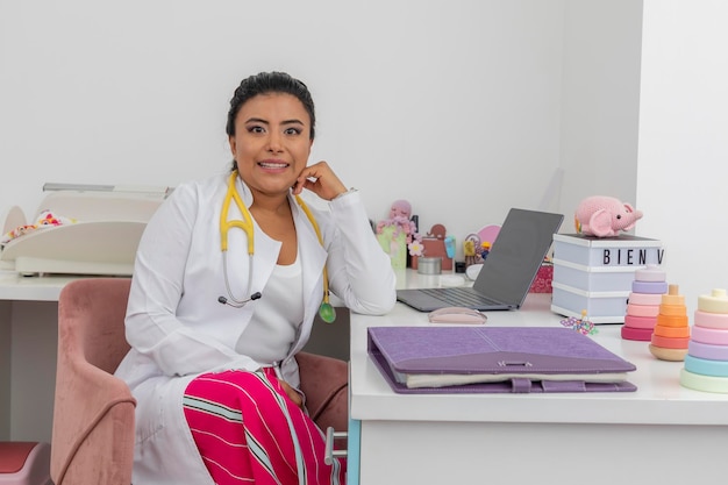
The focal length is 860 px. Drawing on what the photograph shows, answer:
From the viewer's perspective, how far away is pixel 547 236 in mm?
1854

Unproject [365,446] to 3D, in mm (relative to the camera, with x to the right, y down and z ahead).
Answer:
(2, 258, 1093)

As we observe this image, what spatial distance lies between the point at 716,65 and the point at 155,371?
142 cm

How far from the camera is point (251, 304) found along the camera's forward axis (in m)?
1.78

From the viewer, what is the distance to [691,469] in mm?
1096

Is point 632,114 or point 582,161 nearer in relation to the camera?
point 632,114

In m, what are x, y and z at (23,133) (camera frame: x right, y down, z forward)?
(-1.01, -0.33, 2.57)

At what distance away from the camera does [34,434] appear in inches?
105

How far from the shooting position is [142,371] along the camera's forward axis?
1.76 meters

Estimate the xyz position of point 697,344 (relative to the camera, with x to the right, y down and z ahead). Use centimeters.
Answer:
(44, 14, 115)

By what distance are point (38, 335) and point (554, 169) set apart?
1655 millimetres

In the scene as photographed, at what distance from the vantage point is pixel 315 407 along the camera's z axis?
189 centimetres

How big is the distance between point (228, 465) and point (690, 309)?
112 cm

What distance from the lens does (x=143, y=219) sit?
2.38m

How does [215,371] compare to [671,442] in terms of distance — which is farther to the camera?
[215,371]

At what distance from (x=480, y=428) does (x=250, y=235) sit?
814 mm

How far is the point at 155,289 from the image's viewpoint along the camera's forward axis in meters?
1.73

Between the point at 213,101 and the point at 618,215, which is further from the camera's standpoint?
the point at 213,101

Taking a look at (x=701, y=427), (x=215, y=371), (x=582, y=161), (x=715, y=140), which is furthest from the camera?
(x=582, y=161)

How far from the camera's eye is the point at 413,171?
265cm

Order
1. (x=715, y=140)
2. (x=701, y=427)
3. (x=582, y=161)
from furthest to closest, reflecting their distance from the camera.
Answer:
(x=582, y=161), (x=715, y=140), (x=701, y=427)

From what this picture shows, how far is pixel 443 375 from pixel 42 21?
78.1 inches

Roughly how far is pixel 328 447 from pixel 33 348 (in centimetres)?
170
